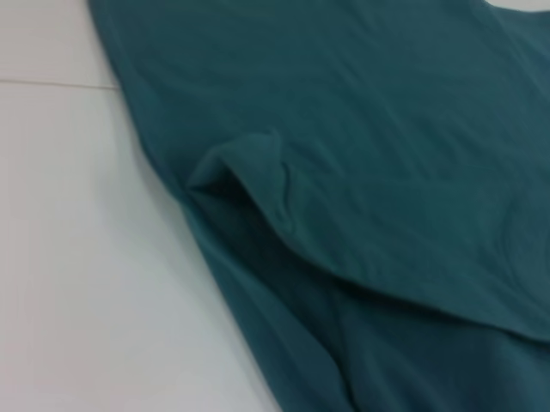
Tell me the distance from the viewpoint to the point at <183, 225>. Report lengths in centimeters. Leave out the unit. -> 23.9
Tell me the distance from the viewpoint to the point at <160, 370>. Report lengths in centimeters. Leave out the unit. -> 19.2
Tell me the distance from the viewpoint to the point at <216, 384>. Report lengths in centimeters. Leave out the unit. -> 19.5
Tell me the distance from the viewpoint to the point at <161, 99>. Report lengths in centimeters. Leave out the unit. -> 29.2
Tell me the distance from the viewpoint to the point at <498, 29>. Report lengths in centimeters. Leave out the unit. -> 51.0
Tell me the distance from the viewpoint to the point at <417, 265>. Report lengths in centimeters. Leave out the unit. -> 26.0
